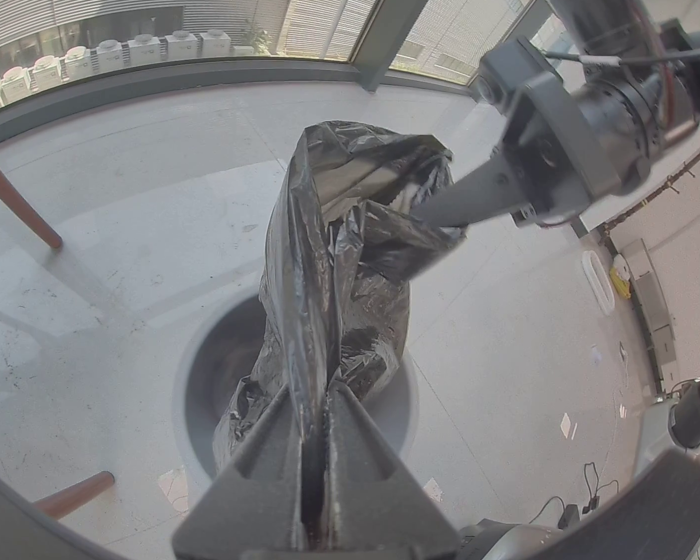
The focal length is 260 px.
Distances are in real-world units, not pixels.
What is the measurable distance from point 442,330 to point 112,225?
0.80m

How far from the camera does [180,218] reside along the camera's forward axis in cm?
45.7

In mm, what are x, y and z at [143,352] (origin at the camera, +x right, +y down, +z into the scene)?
(-333, 130, 340)

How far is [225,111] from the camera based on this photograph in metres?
0.62

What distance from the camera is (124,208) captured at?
400 mm

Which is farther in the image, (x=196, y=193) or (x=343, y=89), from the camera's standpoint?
(x=343, y=89)

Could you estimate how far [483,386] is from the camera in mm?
658

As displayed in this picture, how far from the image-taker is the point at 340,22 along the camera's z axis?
72.2 centimetres

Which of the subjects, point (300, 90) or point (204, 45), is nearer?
point (204, 45)

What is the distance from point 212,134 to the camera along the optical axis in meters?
0.57

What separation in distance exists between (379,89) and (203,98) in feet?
2.82

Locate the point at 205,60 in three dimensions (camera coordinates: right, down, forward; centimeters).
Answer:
(-43.7, -69.5, 55.9)

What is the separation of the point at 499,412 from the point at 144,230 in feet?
3.21

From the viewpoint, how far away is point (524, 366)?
0.77 meters

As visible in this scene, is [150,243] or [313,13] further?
[313,13]

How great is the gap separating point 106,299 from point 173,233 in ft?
0.60

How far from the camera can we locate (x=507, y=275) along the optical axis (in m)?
0.92

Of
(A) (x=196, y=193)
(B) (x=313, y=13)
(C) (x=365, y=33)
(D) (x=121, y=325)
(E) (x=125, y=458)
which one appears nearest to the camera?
(E) (x=125, y=458)

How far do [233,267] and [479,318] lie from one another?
687mm

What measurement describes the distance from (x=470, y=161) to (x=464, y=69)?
1072mm

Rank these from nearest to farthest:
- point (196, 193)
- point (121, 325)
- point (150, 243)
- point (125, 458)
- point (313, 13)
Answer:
point (125, 458) < point (121, 325) < point (150, 243) < point (196, 193) < point (313, 13)

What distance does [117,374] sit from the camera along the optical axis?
12.02 inches

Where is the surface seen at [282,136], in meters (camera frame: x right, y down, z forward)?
(-0.192, -0.426, 0.679)
